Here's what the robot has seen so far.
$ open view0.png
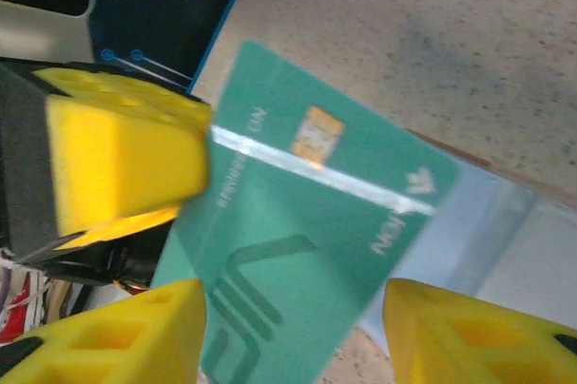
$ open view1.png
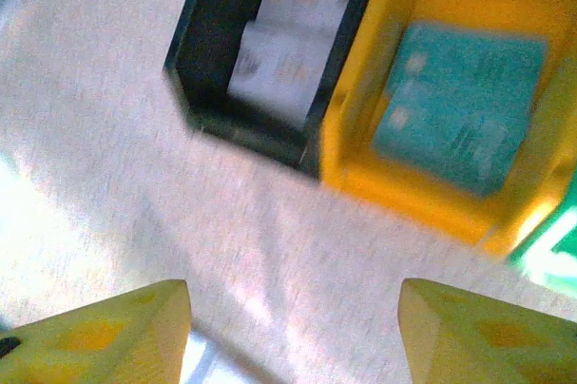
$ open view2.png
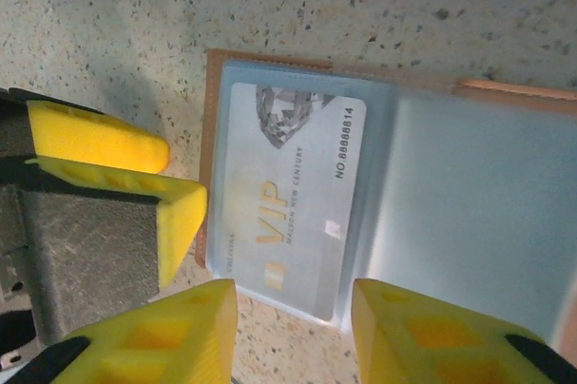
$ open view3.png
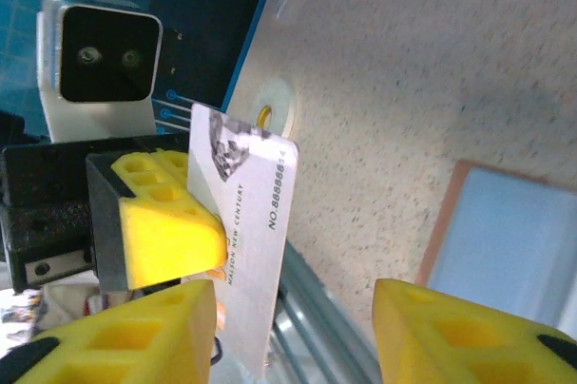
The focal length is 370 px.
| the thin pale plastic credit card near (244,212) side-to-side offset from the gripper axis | Left: 16 millimetres |
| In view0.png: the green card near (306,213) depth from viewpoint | 82 millimetres |
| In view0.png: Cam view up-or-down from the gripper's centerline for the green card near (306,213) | Up |
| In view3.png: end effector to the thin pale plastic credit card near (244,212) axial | 32 millimetres |
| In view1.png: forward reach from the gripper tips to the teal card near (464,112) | 167 millimetres |
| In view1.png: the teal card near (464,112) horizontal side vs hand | Right |
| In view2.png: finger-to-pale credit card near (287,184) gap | 56 millimetres |
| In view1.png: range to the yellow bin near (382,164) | 256 millimetres |
